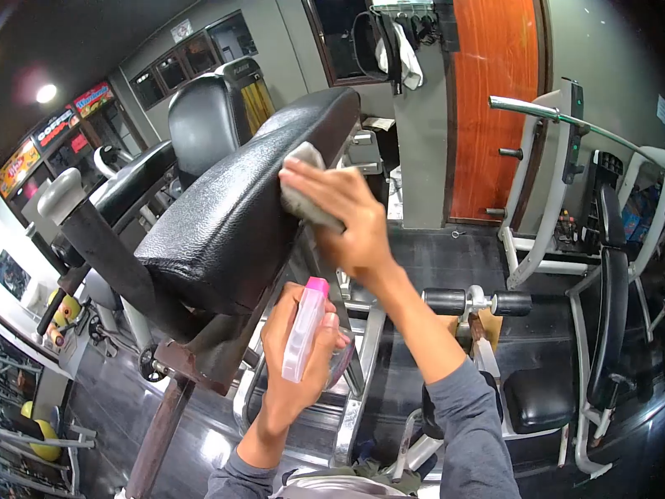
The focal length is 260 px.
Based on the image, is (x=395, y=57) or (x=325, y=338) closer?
(x=325, y=338)

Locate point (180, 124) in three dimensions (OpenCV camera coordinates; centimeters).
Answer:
(-38.6, -33.2, 51.8)

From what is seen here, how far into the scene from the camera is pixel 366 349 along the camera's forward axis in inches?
50.09

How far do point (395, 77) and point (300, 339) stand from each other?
130.1 cm

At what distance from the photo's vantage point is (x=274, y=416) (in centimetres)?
21.3

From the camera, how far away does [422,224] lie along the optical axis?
1914 millimetres

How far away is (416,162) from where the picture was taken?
1510mm

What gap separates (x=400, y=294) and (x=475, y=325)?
3.277ft

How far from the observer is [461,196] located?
1678mm

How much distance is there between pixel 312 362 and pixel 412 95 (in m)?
1.437

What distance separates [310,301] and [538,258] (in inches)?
57.12

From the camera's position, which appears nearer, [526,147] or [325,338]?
[325,338]

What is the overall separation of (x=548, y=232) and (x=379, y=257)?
131.5 cm

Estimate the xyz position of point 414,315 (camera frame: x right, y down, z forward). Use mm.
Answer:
(94, 74, 273)

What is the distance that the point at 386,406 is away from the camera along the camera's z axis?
1197mm

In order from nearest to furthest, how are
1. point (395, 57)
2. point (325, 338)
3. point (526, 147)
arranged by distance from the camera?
point (325, 338)
point (395, 57)
point (526, 147)

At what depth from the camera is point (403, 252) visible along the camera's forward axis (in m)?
2.015

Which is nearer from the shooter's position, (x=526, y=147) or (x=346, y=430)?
(x=346, y=430)

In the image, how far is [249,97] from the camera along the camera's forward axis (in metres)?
1.684

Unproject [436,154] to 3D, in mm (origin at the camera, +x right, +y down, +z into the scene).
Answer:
(667, -608, 1452)

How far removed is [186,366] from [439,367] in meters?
0.286

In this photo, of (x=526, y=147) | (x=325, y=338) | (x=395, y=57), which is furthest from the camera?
(x=526, y=147)

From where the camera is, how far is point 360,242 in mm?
240
